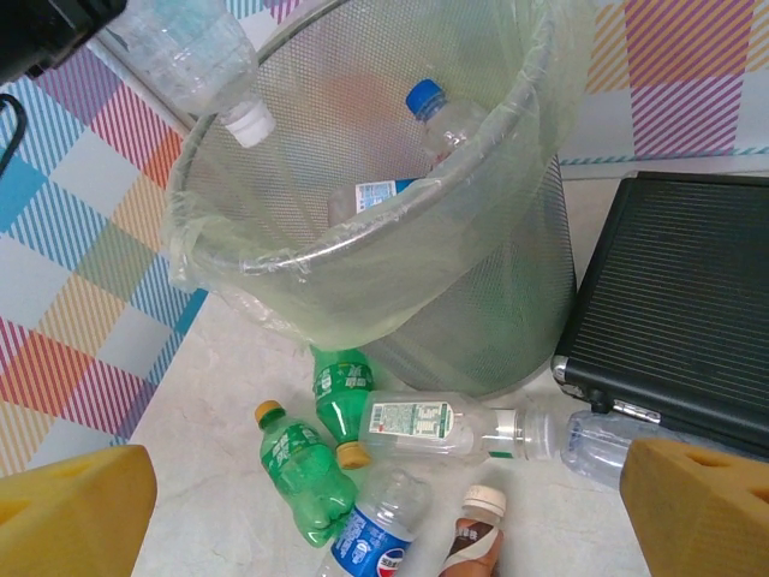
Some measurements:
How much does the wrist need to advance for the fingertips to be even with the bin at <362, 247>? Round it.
About 14 centimetres.

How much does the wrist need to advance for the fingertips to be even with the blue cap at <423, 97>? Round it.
About 36 centimetres.

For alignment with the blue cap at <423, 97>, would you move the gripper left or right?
Easy: right.

